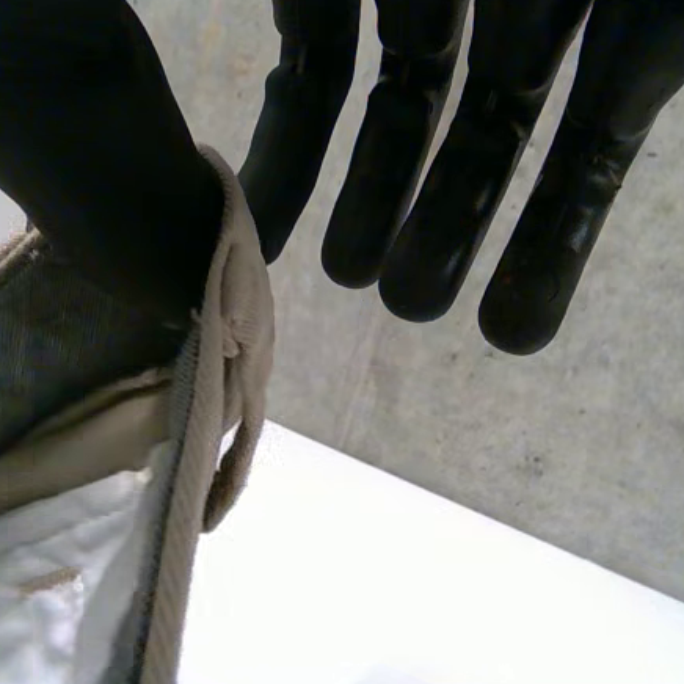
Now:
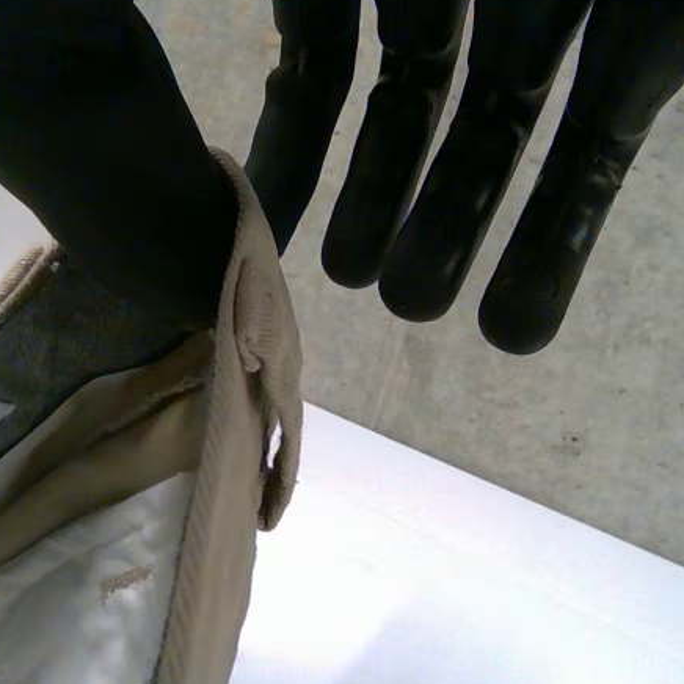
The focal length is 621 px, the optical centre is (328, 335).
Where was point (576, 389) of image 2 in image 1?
[538, 411]
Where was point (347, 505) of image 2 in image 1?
[311, 529]
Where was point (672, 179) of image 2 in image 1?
[626, 208]
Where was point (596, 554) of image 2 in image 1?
[558, 574]
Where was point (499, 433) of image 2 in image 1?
[464, 454]
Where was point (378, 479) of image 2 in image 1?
[344, 501]
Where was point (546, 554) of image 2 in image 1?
[508, 575]
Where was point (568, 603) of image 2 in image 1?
[527, 624]
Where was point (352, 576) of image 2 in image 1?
[312, 601]
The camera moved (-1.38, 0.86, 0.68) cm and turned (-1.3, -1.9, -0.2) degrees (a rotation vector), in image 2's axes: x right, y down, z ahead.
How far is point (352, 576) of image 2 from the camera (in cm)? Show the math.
In image 1: (312, 601)
Lens distortion: small
Without the rotation = (312, 601) rotated by (1.3, 1.9, 0.2) degrees = (332, 584)
Parallax in x = 332 - 352 = -20 px
Pixels from centre = 332 - 328 = 4 px
Depth = (focal length * move right - pixels from centre * move ahead) / parallax = (621 * (-1.38) - 4 * 0.68) / (-20) = (-856.98 - 2.72) / (-20) = -859.7 / (-20) = 43.0 cm
